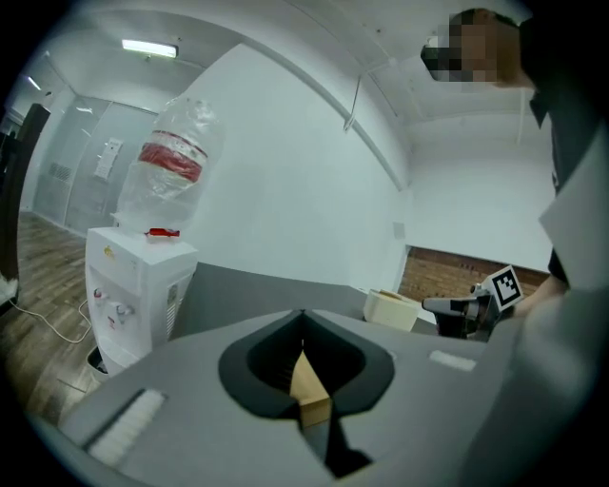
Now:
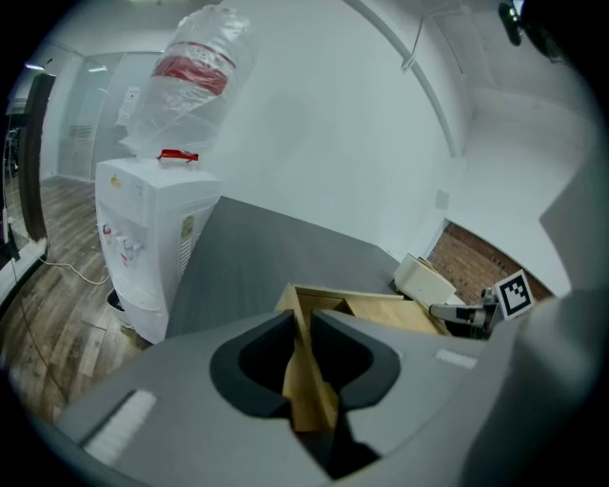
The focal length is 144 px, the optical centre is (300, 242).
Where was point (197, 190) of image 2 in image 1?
[180, 262]
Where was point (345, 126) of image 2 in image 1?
[301, 191]
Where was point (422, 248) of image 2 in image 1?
[392, 277]
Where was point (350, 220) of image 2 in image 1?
[318, 268]
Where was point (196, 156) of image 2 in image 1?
[178, 232]
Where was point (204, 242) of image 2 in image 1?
[191, 309]
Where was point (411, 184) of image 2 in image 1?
[366, 225]
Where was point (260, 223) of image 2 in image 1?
[236, 286]
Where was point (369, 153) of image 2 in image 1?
[324, 209]
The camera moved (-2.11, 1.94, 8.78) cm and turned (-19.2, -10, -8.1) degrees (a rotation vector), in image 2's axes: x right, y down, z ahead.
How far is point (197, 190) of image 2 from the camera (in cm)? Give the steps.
In image 1: (180, 262)
Lens distortion: too large to triangulate
Estimated depth ≈ 31.8 cm
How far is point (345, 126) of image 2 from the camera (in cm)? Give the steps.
In image 1: (301, 191)
Lens distortion: too large to triangulate
Estimated depth ≈ 54.4 cm
